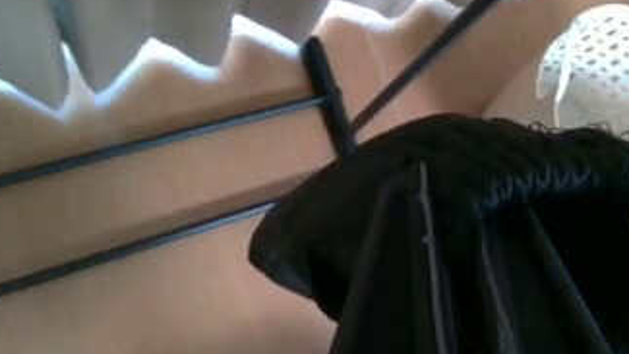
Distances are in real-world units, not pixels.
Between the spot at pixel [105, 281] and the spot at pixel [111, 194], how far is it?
0.144 m
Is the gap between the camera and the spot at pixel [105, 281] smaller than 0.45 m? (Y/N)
N
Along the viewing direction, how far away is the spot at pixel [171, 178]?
1.131 m
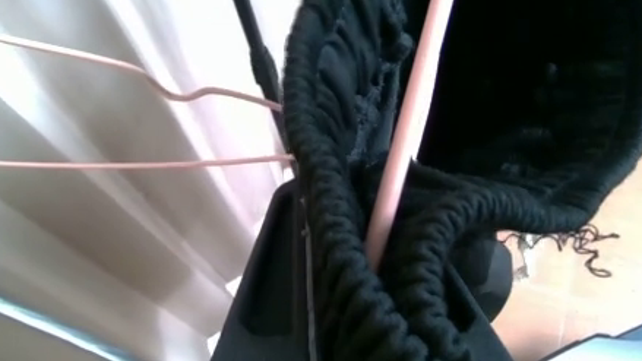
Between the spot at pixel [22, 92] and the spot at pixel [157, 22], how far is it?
0.246 m
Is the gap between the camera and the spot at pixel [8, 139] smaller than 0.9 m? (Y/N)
Y
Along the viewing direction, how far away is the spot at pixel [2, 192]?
0.565 m
